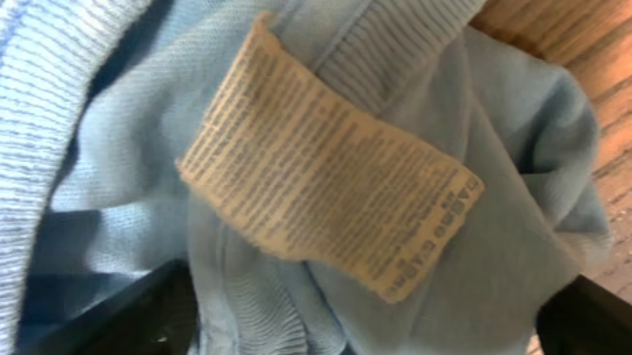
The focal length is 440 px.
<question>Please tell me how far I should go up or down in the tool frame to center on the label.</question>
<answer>up 2.3 cm</answer>
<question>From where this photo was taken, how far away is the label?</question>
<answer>8.6 cm</answer>
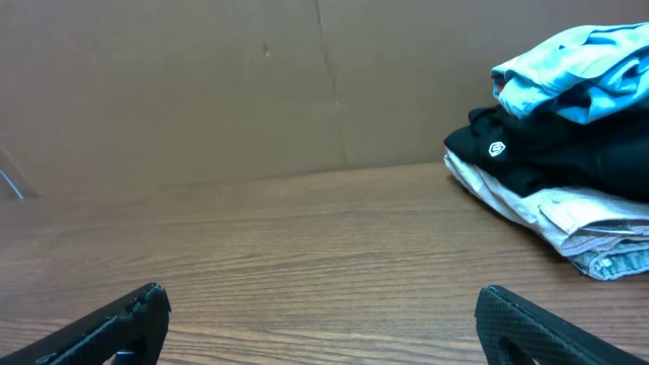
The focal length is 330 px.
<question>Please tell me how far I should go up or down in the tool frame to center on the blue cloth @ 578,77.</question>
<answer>up 3.5 cm</answer>
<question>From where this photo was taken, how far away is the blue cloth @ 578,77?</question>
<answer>28.5 cm</answer>
